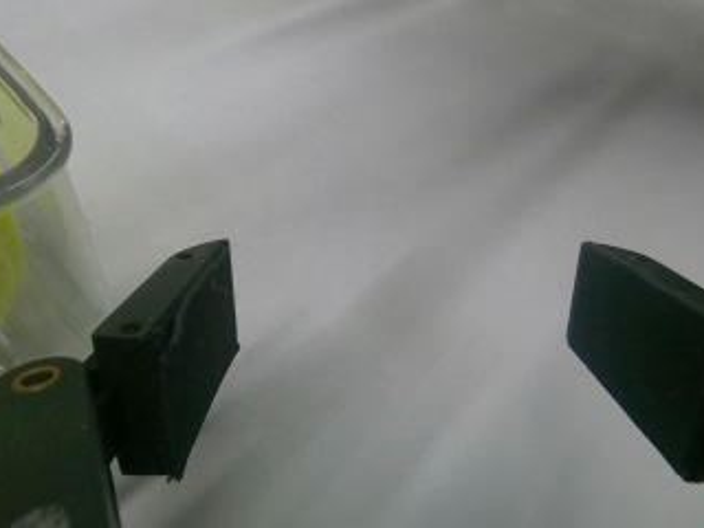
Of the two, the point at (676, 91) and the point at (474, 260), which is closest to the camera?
The point at (474, 260).

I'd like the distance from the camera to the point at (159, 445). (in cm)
Approx. 6.6 centimetres.

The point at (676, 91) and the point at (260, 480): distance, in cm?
Approx. 26.9 centimetres.

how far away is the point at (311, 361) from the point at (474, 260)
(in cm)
Approx. 6.6 centimetres.

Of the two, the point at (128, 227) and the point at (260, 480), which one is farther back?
The point at (128, 227).

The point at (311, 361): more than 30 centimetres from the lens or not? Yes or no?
No.

